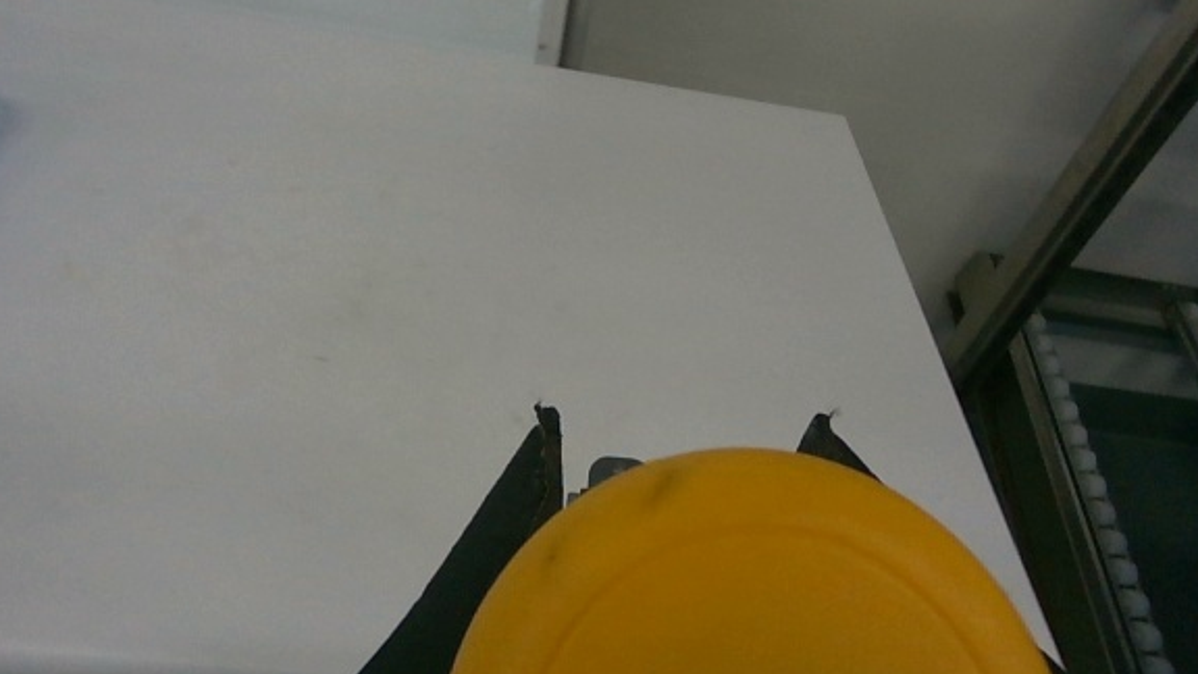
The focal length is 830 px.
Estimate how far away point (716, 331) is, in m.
0.489
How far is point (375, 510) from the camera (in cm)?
36.6
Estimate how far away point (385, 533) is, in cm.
35.9
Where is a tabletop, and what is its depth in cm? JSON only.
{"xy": [340, 290], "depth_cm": 45.6}
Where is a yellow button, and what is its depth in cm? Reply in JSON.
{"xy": [756, 608], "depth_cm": 6.4}
